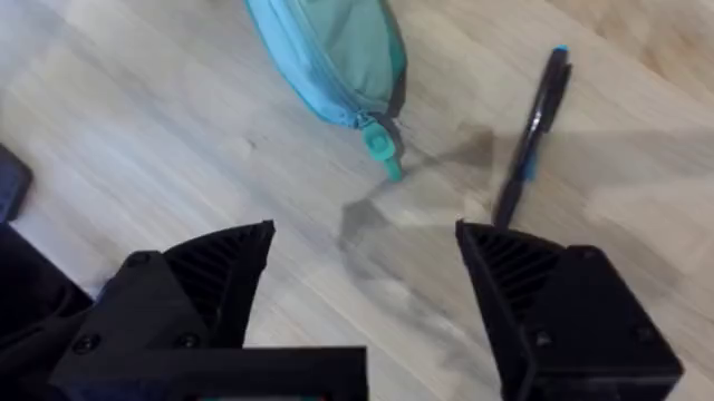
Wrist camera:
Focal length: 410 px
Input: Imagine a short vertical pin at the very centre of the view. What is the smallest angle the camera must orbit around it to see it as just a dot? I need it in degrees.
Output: 17 deg
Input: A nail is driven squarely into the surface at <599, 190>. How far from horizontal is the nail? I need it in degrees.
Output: 90 deg
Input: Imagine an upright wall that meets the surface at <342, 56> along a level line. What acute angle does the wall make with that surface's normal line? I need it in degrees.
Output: 63 deg
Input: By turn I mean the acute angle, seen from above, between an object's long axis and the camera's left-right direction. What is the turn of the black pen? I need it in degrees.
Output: 74 deg
